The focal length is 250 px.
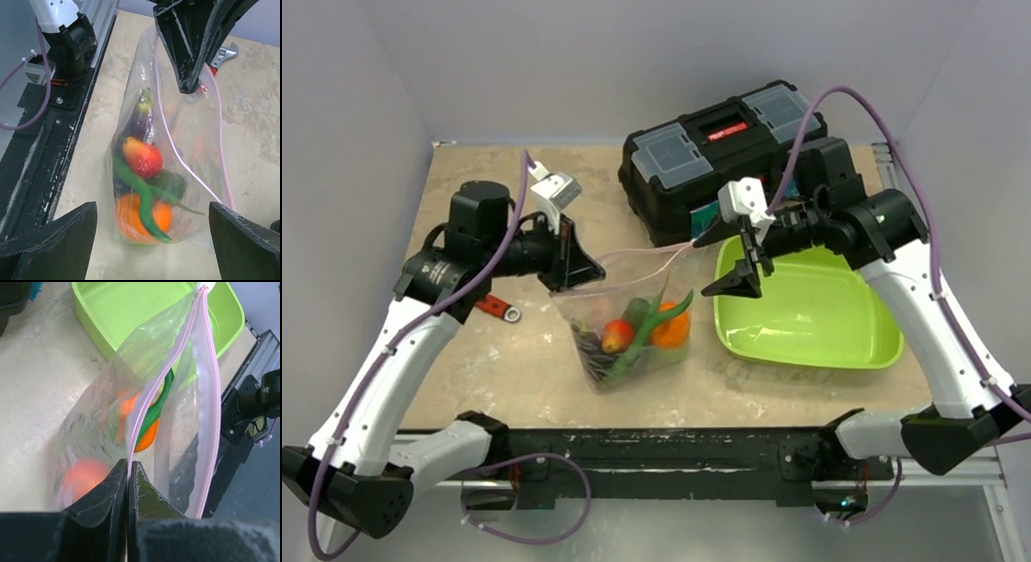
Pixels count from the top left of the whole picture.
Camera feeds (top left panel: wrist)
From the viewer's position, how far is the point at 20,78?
22.98 inches

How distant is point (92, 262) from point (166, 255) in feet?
0.432

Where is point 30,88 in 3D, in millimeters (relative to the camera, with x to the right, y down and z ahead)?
(-242, -114, 574)

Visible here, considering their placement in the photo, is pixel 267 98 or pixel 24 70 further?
pixel 267 98

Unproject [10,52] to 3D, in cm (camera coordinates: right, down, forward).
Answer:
(-30.2, -20.4, 61.3)

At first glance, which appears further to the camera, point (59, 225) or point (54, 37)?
point (54, 37)

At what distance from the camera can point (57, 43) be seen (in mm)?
482

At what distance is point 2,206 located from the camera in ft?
1.508

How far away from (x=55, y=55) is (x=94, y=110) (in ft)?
0.445

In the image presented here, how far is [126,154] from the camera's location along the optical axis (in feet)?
1.284

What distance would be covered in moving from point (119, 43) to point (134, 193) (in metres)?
0.465

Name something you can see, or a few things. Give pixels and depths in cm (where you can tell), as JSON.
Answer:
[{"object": "red fruit", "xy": [145, 158], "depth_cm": 38.6}, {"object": "eggplant", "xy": [142, 124]}]

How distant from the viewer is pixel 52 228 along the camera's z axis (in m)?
0.102

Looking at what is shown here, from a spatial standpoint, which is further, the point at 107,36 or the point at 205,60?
the point at 107,36

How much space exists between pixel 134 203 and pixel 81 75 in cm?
36.8

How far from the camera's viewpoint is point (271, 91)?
656 mm

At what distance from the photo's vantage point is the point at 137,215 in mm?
316

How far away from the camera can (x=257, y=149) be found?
57.2 cm
